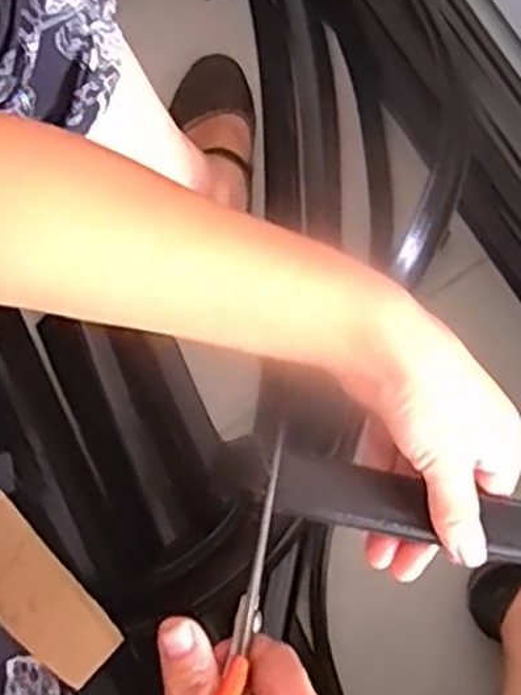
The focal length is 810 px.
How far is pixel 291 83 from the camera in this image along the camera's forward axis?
858 mm

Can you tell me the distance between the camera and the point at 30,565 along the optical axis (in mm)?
598

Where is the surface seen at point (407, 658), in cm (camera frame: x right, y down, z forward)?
(14.7, 30.2, 82.5)

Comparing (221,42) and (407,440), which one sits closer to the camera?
(407,440)

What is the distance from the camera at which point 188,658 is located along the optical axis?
348mm

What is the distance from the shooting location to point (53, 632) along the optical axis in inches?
22.51

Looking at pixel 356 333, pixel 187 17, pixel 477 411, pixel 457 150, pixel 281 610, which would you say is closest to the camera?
pixel 356 333

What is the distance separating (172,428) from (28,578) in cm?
25.4

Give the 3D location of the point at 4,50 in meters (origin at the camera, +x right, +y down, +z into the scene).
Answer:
(-0.157, -0.184, 0.505)

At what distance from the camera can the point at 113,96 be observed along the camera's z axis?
57.6 centimetres

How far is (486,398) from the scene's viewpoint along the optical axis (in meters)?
0.376

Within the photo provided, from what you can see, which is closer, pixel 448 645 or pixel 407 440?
pixel 407 440

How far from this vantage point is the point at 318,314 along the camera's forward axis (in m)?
0.332

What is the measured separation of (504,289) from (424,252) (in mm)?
236

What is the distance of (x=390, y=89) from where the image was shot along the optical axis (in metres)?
0.827

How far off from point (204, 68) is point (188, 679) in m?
0.665

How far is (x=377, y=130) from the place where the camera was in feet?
2.767

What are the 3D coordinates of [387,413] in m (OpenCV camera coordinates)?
(0.055, 0.027, 0.349)

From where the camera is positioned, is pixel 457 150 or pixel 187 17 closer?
pixel 457 150

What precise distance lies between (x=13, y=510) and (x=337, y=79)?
1.726ft

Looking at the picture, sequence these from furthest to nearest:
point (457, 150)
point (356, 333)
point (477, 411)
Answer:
point (457, 150) → point (477, 411) → point (356, 333)

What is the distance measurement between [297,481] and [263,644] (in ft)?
0.232

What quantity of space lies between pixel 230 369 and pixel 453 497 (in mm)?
454
